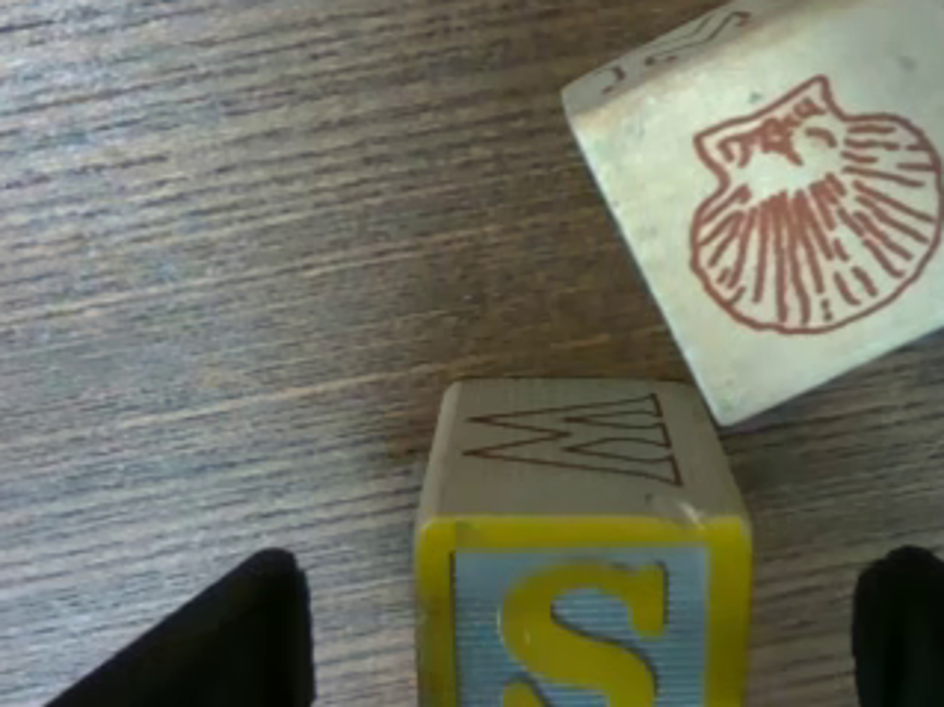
(1) Before I do anything, I need to know how wide the shell drawing at (x=818, y=223) is. In m, please. Round it.
Solution: 0.02
(2) Tell me the distance from the camera to the shell drawing at (x=818, y=223). In m, please. Round it.
Solution: 0.08
